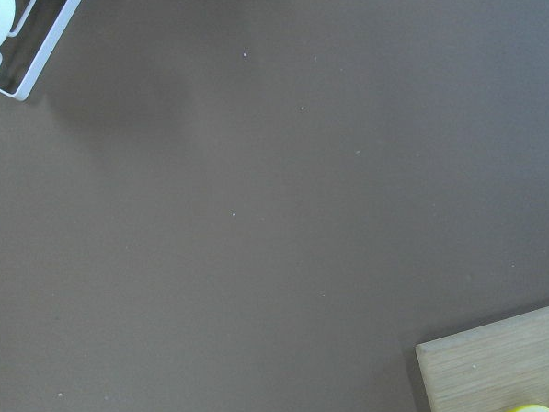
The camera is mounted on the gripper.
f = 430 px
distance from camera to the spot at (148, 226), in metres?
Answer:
0.359 m
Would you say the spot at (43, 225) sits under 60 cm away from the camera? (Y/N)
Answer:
Y
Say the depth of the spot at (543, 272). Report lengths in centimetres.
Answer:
36.7 cm
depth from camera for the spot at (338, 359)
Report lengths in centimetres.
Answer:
36.0 cm
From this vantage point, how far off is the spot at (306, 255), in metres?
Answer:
0.361 m
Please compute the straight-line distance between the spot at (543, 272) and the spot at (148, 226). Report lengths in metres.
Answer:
0.341 m
